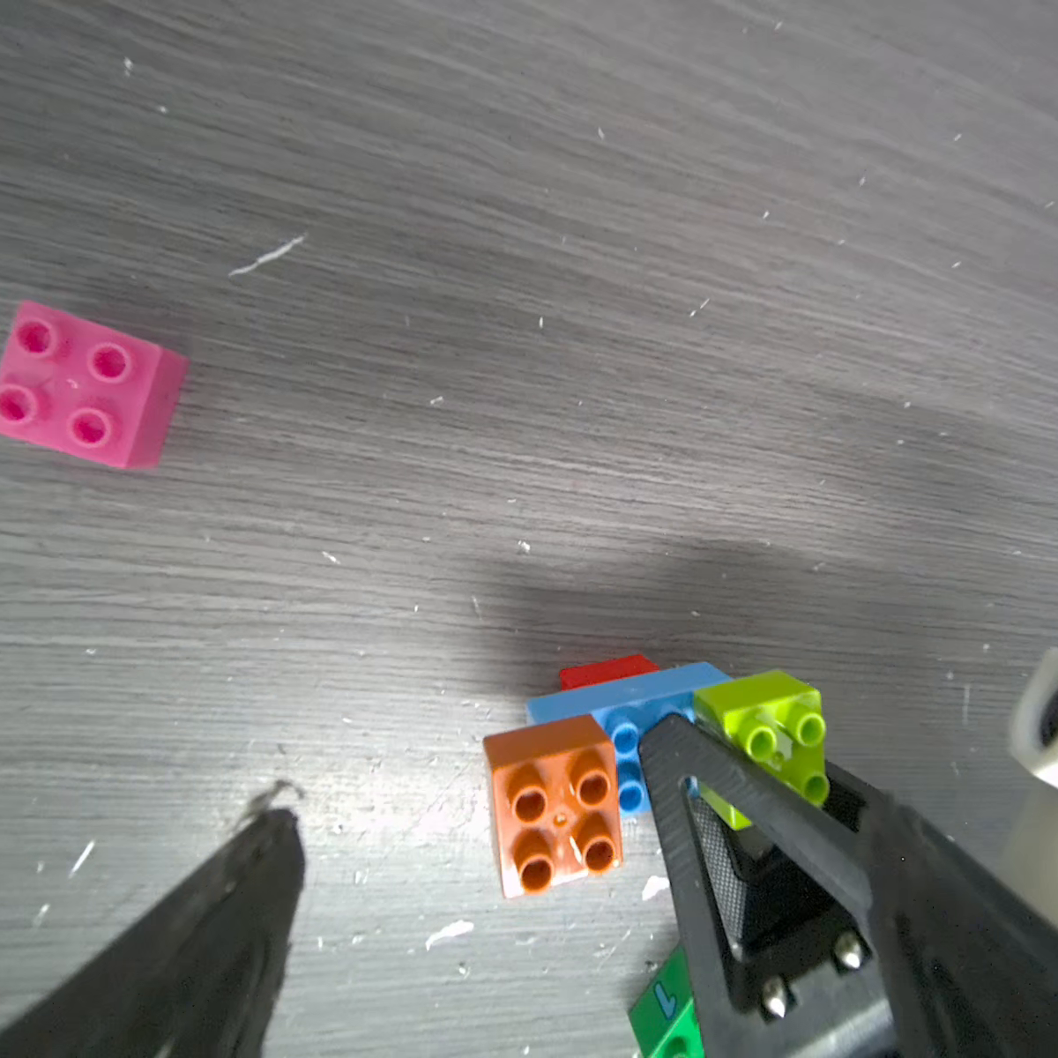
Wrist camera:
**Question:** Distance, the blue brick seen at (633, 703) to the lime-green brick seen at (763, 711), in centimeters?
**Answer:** 3.7 cm

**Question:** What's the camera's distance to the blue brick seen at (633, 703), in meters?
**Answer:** 0.175 m

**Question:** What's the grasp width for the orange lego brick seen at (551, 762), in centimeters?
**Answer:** 3.2 cm

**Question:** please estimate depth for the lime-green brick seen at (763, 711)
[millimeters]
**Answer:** 166 mm

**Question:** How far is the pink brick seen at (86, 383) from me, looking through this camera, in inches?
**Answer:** 6.0 in

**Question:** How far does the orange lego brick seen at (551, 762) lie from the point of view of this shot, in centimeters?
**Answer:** 15.5 cm

